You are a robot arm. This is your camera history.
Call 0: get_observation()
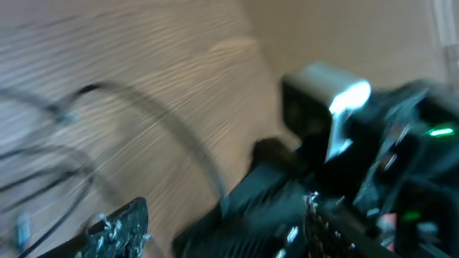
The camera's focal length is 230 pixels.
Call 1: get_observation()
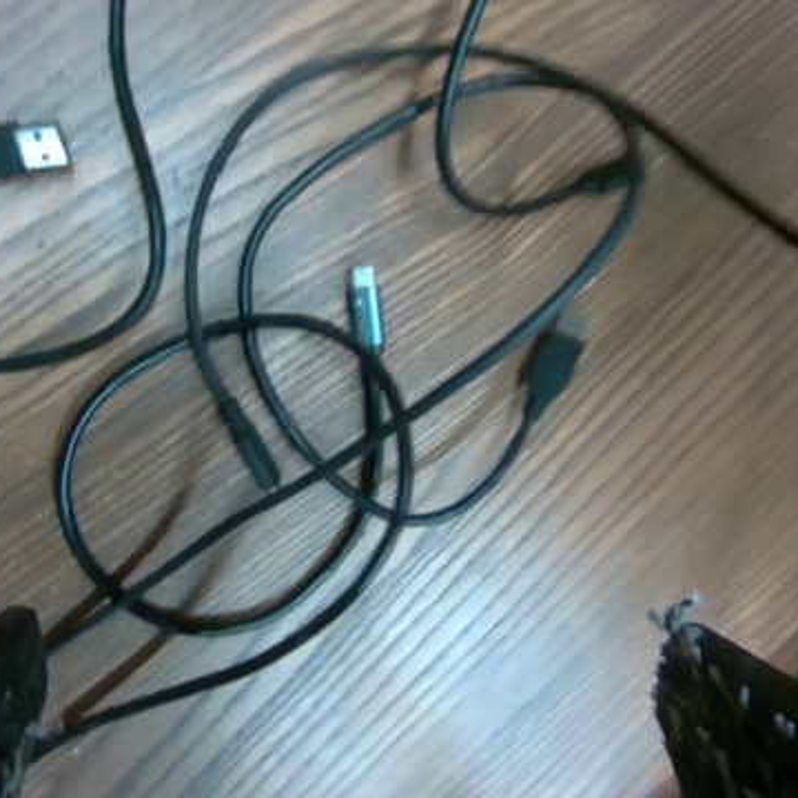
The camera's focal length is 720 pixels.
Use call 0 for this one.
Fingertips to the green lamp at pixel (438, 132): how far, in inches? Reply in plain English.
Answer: roughly 5.9 in
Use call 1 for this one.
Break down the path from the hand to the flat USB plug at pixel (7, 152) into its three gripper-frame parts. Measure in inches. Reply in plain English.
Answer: Go 4.1 in to the left, 1.8 in up and 6.0 in forward.
